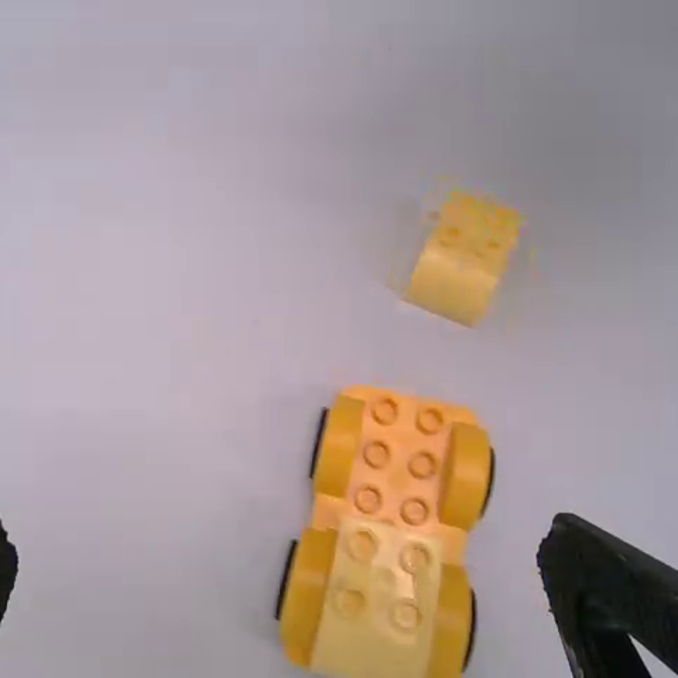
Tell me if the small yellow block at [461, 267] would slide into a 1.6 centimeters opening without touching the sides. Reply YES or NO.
NO.

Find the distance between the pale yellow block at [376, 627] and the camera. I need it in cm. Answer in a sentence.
From the lens, the pale yellow block at [376, 627] is about 15.6 centimeters away.

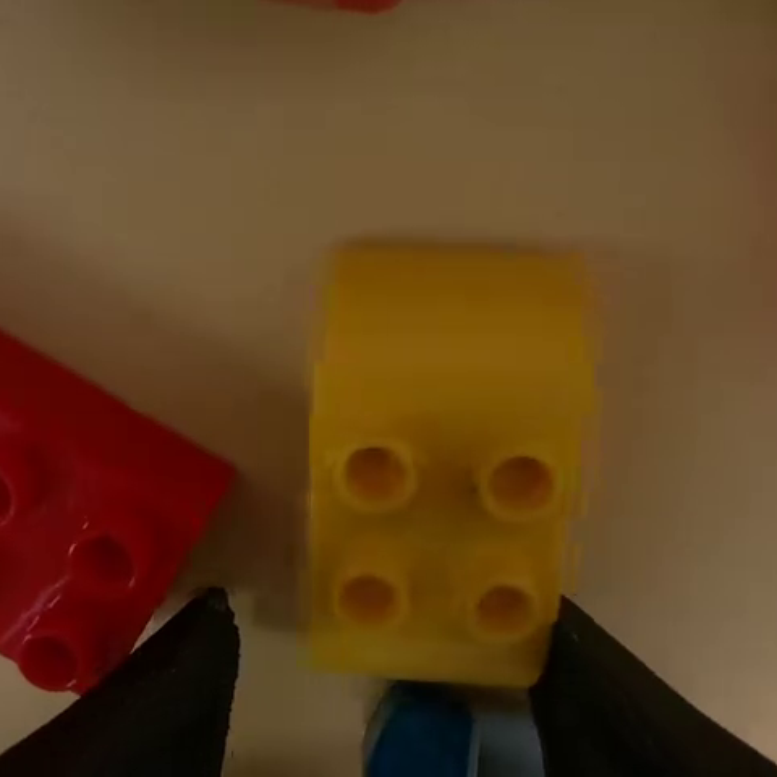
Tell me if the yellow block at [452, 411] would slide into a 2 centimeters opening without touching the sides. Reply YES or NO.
NO.

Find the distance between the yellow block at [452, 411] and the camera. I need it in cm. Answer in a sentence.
From the lens, the yellow block at [452, 411] is about 7.2 centimeters away.

